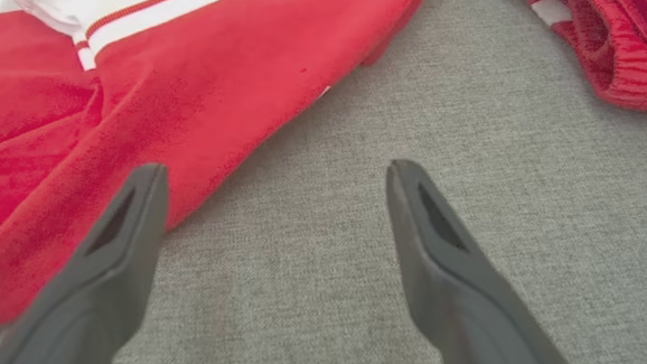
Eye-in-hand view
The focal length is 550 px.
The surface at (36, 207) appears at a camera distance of one hundred sixty millimetres.
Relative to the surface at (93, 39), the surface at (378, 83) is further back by thirty-seven millimetres.
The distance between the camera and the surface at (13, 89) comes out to one hundred eighty-one millimetres.
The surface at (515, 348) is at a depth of seventy-two millimetres.
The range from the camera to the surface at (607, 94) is one hundred ninety-nine millimetres.
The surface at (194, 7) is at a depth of two hundred millimetres.
